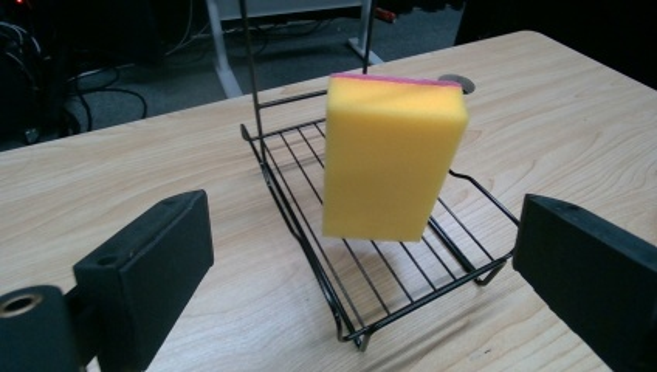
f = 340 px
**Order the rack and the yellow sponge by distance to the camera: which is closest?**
The yellow sponge.

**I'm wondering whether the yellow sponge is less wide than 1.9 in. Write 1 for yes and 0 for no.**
0

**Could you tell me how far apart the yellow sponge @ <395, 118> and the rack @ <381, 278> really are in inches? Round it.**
Roughly 6 in.

